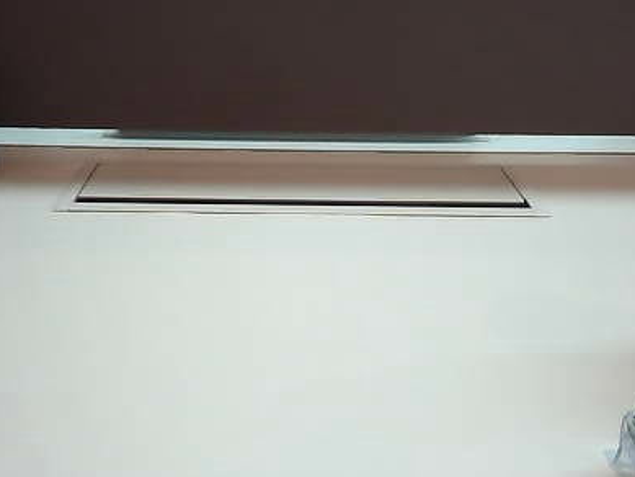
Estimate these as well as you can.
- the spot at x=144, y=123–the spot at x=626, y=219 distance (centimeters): 43.3
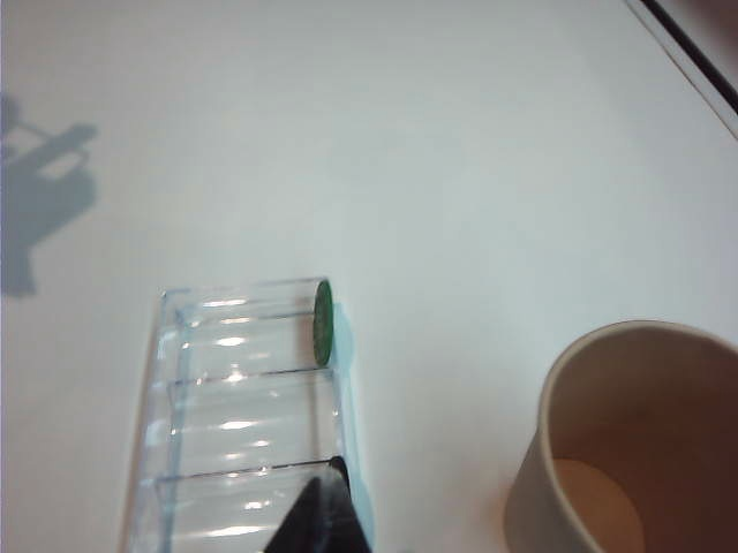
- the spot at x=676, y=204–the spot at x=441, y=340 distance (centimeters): 18.1
